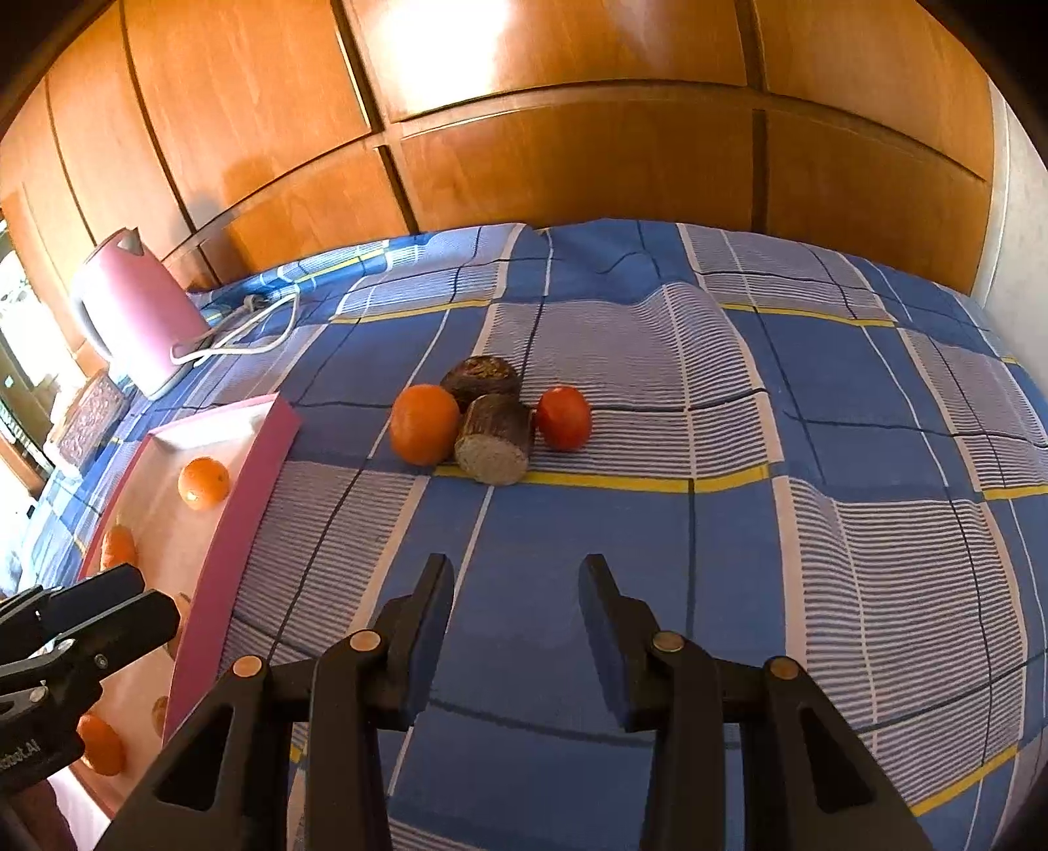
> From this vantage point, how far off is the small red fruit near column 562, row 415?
Around 17.9 cm.
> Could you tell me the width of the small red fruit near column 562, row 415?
2.5 cm wide.
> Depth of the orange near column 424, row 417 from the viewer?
I'd say 18.7 cm.
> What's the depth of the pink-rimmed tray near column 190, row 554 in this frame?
It's roughly 19.0 cm from the lens.
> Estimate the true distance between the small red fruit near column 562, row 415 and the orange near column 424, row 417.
That's roughly 6.5 cm.
